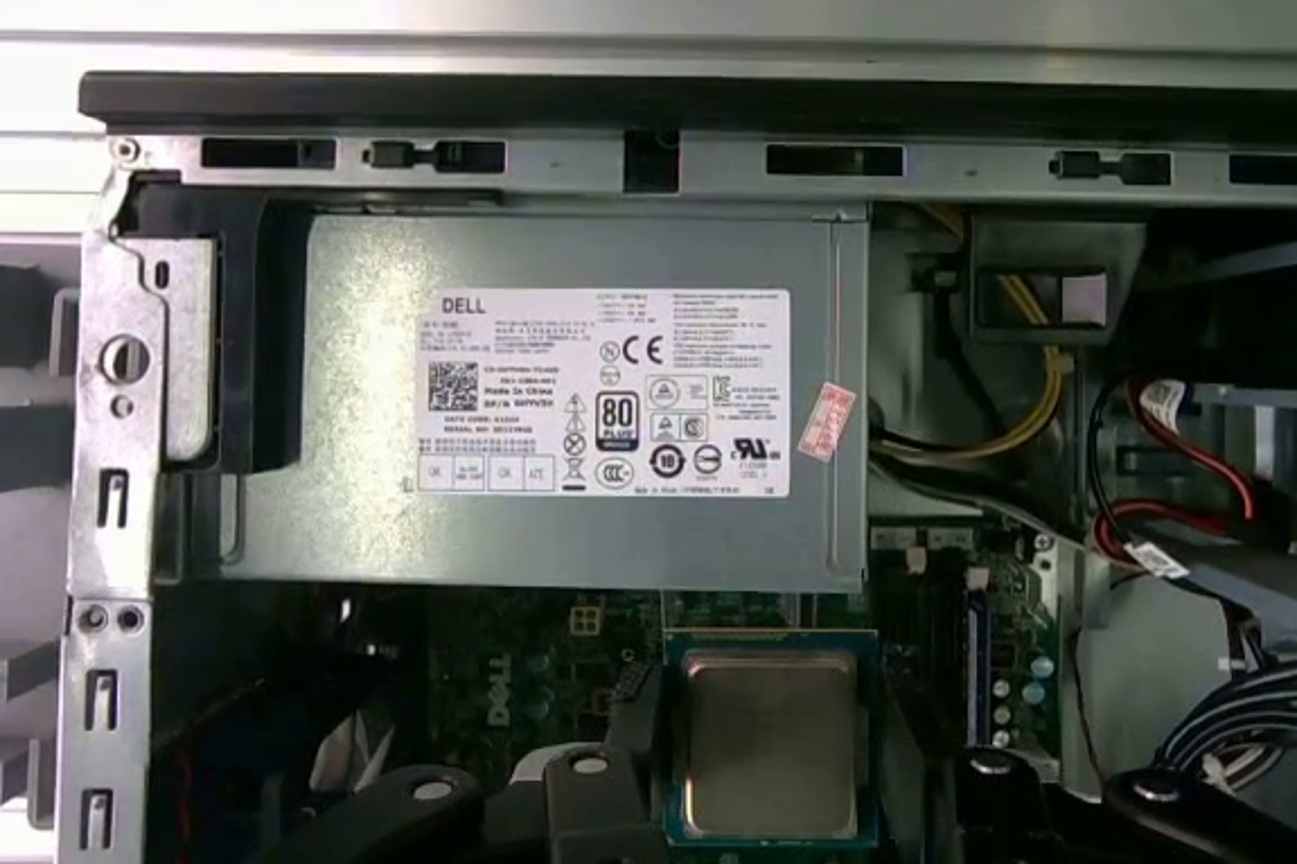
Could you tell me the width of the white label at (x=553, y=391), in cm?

4.3 centimetres.

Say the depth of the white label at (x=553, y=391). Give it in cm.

18.4 centimetres.

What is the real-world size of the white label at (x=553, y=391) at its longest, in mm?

77 millimetres.

